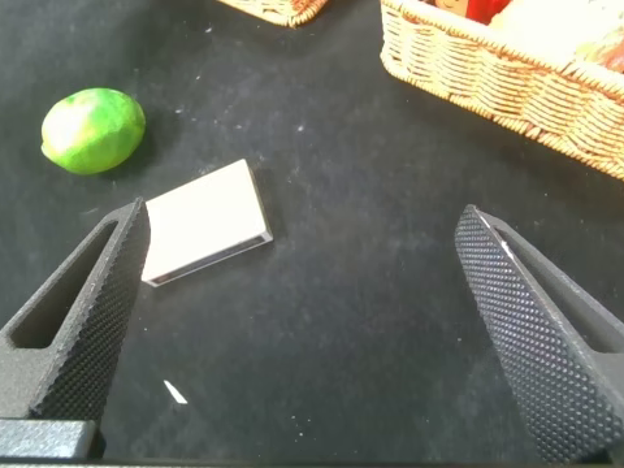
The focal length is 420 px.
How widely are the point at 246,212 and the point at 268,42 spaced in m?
0.174

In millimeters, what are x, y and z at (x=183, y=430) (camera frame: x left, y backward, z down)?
(81, -257, 124)

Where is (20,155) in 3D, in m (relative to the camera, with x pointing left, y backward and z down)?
(0.288, -0.389, -0.078)

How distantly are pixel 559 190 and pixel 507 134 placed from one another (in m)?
0.049

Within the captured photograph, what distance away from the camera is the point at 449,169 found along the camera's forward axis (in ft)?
0.938

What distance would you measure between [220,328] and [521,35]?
250 millimetres

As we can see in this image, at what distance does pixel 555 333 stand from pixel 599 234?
0.655 feet

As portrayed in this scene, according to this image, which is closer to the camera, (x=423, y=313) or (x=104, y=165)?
(x=423, y=313)

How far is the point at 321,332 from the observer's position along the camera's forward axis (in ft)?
0.865

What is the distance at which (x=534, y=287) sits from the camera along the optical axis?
0.095 metres

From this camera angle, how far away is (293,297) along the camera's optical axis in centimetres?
27.6

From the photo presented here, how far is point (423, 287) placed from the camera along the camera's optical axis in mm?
261

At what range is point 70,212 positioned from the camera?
0.346 m

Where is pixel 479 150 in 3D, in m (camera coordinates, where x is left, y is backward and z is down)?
(-0.108, -0.286, -0.054)

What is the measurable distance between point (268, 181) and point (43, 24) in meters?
0.384

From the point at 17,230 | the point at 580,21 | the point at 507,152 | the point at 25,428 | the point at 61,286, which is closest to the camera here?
the point at 25,428

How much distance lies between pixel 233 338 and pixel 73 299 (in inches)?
7.59

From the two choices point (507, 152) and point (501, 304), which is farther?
point (507, 152)

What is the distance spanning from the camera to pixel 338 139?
0.315 metres

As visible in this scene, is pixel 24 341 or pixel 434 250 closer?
pixel 24 341

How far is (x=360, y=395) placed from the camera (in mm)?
245

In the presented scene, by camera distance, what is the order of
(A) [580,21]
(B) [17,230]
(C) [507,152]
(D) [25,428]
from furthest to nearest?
(B) [17,230] > (C) [507,152] > (A) [580,21] > (D) [25,428]

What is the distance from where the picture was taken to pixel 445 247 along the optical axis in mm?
267
